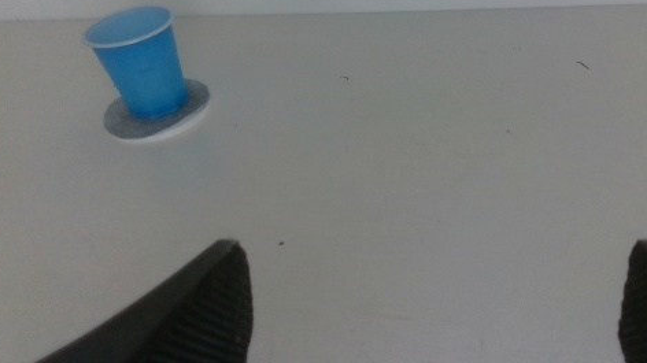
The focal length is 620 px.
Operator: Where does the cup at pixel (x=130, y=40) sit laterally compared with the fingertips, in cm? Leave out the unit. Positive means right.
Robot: -21.3
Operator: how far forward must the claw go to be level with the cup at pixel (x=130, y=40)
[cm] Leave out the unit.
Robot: 35.1
